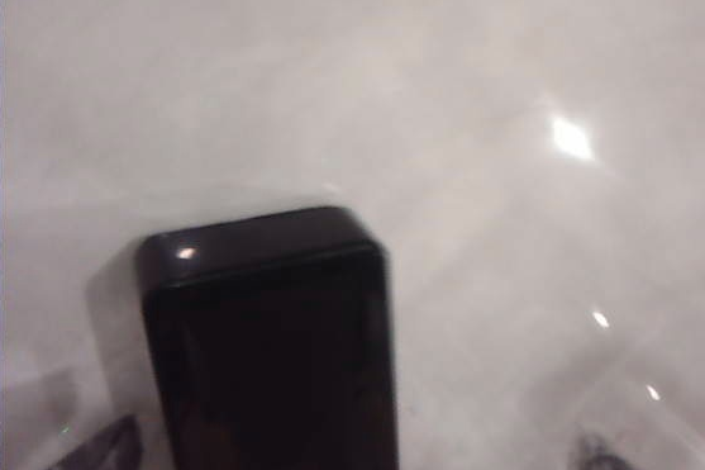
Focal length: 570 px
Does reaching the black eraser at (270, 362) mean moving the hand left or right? left
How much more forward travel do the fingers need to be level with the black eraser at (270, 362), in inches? 1.1 inches
